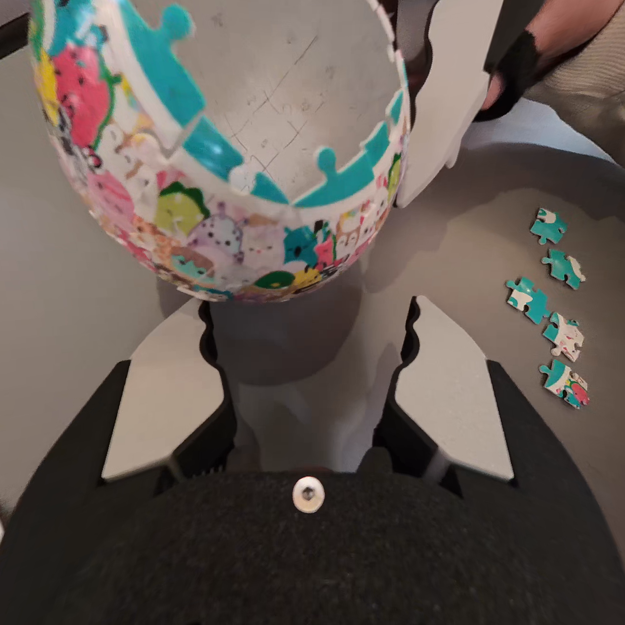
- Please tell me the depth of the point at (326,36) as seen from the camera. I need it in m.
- approximately 0.070 meters
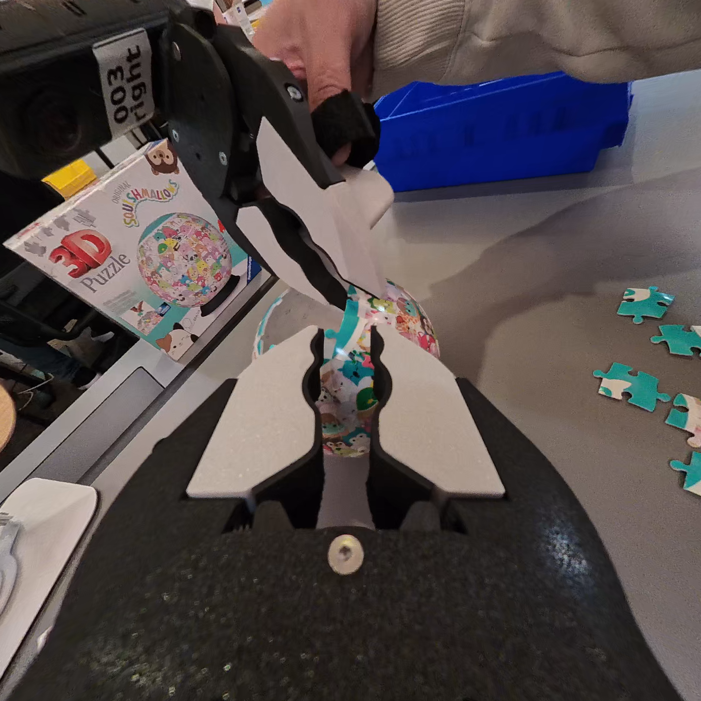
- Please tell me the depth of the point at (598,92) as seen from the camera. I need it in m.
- approximately 0.277 meters
